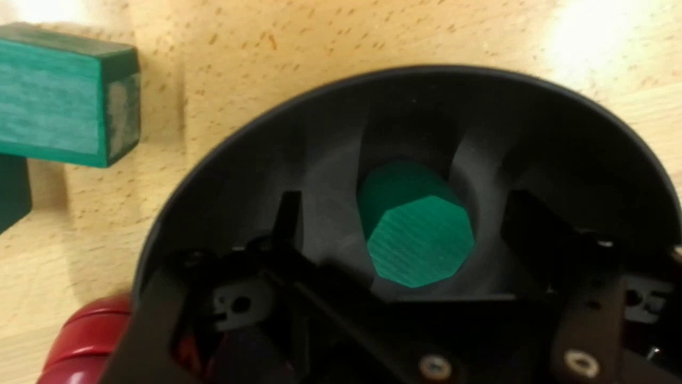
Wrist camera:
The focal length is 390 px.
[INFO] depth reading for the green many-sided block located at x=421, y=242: 139 mm.
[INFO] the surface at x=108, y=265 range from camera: 185 mm.
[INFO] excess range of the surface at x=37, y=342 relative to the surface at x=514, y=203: 58 mm.
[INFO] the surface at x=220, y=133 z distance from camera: 160 mm.
